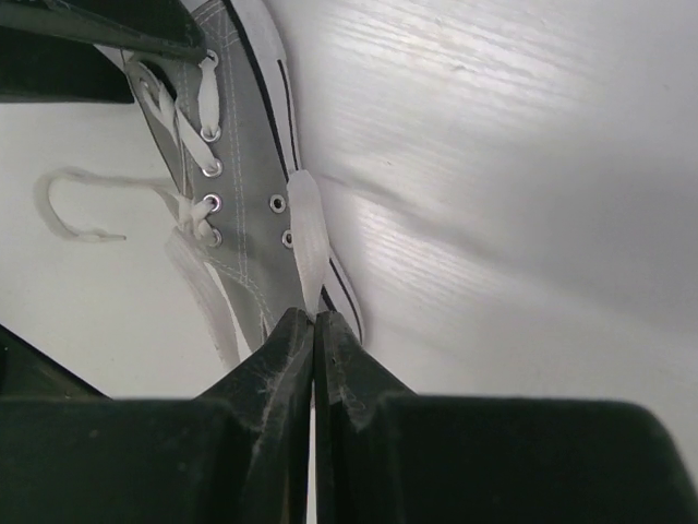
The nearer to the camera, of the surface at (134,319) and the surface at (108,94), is the surface at (108,94).
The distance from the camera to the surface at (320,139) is 24.9 cm.
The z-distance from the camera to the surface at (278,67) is 23.4 cm.
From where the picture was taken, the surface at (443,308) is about 24.8 cm away.
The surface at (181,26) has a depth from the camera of 19.7 cm.
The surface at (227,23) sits 21.8 cm from the camera.
